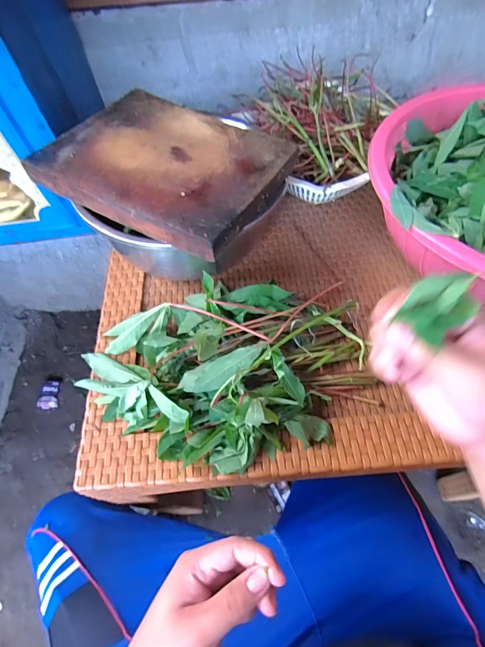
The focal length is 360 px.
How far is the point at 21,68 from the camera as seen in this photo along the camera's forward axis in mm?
478

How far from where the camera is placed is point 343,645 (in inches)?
14.19

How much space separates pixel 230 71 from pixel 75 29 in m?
0.31

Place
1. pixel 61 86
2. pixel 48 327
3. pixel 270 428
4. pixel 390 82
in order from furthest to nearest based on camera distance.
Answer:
pixel 48 327
pixel 390 82
pixel 61 86
pixel 270 428

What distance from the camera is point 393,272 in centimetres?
57.8

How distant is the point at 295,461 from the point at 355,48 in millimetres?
841

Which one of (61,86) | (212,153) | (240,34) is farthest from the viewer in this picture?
(240,34)

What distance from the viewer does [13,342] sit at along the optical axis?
130.6 cm

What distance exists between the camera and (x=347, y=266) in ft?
1.93

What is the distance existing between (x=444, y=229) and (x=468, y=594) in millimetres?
446

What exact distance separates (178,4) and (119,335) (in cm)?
65.1

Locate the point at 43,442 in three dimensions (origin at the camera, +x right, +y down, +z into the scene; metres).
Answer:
(-0.650, 0.389, 1.184)

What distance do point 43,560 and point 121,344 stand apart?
12.40 inches

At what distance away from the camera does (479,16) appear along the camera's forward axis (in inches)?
29.46

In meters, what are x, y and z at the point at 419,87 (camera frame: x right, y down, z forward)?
(0.412, -0.550, 0.845)

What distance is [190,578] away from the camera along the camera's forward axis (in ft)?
0.94

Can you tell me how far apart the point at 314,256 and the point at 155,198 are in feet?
0.92

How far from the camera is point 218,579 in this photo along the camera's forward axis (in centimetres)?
29.2

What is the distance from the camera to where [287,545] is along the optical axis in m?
0.50

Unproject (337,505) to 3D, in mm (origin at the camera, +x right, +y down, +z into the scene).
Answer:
(142, 272, 542)

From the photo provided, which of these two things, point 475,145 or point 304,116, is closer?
point 475,145

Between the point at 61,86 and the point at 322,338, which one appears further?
the point at 61,86

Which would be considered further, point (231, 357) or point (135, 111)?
point (135, 111)
